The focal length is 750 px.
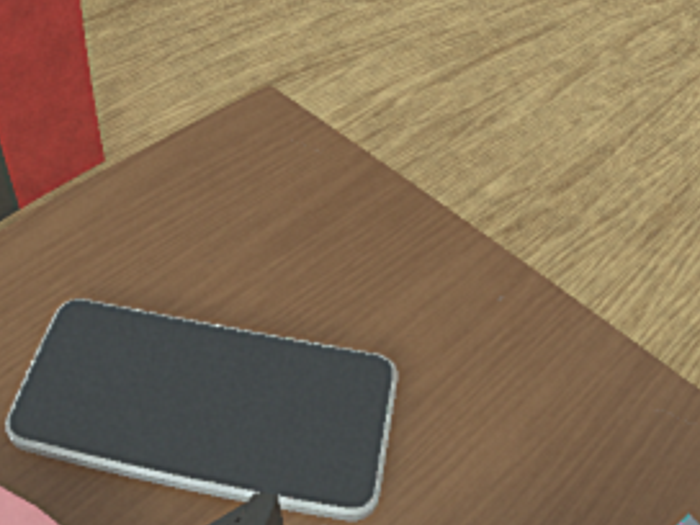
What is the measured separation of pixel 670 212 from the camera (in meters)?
1.67

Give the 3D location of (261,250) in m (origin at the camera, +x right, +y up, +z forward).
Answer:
(-0.041, 0.005, 0.343)

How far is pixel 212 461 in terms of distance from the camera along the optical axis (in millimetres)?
262

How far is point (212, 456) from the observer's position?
0.26 metres

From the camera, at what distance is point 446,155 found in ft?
5.71

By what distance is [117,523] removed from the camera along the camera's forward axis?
0.25m

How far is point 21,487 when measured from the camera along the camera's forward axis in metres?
0.26

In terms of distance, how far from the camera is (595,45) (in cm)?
218.0

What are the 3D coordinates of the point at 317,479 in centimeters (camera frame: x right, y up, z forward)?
(-1.3, -7.7, 26.0)

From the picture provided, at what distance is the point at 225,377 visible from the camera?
287mm

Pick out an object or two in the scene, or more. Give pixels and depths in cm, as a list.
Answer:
- phone [209, 407]: 27.7 cm
